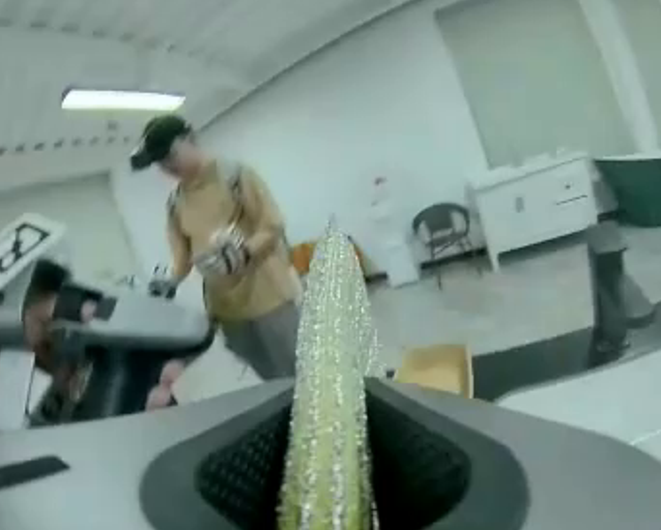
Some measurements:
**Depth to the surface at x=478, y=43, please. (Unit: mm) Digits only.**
2174

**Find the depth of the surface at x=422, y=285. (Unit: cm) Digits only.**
278.8

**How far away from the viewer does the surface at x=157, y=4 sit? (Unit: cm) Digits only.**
144.4

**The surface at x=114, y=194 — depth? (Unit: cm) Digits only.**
337.9

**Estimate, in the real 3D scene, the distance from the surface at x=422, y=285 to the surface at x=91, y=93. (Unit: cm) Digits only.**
327.4

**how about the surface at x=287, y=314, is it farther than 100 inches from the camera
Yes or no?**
no

